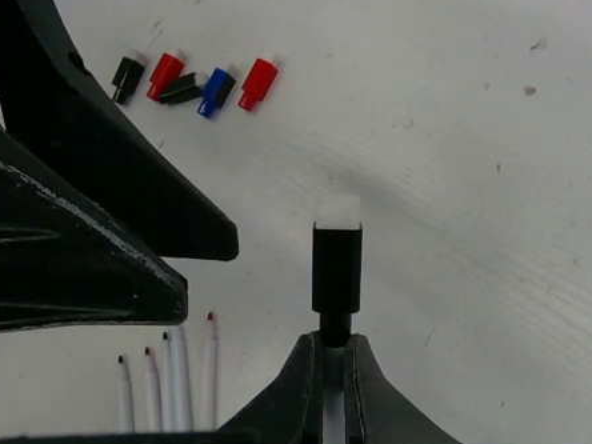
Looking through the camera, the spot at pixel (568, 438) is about 25 centimetres away.
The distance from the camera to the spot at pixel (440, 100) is 31 centimetres.
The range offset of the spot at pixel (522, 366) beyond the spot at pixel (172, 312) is 13 centimetres.
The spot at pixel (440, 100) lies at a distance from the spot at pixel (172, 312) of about 23 centimetres.
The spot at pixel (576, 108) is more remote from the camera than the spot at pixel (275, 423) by 20 centimetres.
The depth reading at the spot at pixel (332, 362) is 13 centimetres.
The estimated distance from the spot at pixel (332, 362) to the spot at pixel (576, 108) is 23 centimetres.
